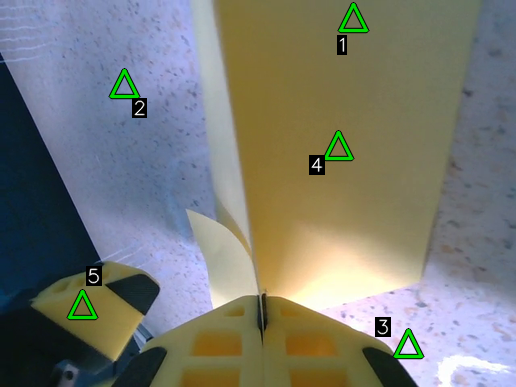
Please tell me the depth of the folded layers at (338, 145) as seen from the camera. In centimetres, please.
8.8
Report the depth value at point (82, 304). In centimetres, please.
16.8
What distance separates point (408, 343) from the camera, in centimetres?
10.5
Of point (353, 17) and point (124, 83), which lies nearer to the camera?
point (353, 17)
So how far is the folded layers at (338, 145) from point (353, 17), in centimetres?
3.1
